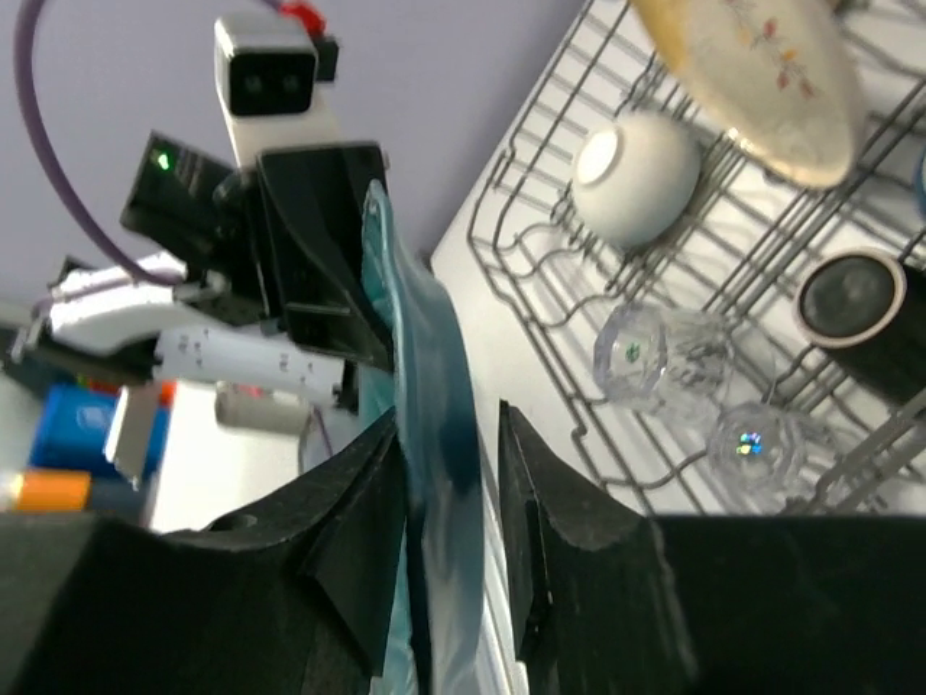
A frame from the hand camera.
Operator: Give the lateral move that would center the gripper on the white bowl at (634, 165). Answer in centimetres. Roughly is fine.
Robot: right by 13
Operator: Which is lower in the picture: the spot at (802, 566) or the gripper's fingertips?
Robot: the spot at (802, 566)
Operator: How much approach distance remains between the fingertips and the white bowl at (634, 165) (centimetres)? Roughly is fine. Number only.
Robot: 32
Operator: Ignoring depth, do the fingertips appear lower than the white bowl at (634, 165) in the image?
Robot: yes
